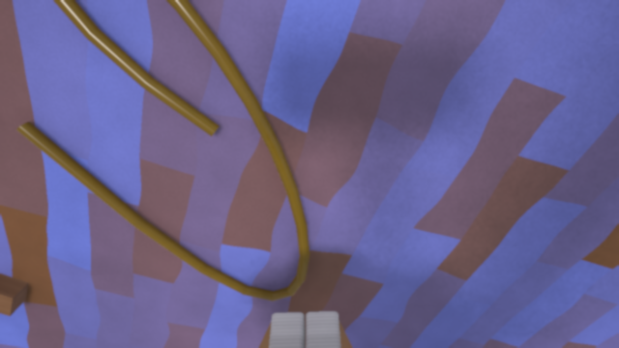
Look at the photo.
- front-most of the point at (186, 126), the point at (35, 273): The point at (186, 126).
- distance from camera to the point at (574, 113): 10.8 cm.
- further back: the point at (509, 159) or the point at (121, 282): The point at (121, 282).
